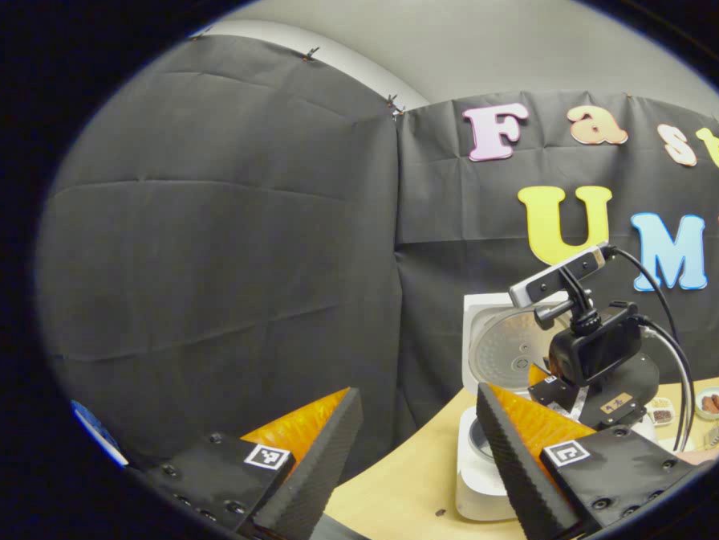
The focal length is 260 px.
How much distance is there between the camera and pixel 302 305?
76.1cm

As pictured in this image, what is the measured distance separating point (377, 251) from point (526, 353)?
2.422 feet

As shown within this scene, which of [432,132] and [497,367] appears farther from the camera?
[432,132]

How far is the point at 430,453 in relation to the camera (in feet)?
1.39

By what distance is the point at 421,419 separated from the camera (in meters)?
1.01

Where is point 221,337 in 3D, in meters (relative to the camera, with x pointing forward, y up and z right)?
(0.563, -0.184, -0.361)

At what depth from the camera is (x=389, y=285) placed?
1074mm

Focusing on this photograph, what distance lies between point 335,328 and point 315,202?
18.68 inches

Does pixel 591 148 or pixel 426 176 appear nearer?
pixel 591 148

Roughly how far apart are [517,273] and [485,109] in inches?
34.89

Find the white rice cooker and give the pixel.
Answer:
(481, 484)

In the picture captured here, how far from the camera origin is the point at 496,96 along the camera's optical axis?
84.1cm

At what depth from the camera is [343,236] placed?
90.5 cm

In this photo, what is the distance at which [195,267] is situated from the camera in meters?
0.53

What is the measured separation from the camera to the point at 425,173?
3.477 feet

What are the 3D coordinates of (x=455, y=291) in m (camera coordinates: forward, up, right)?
(0.946, -0.095, 0.372)

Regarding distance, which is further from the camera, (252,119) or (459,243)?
(459,243)

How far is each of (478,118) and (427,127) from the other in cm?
27.1

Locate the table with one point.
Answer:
[400,492]
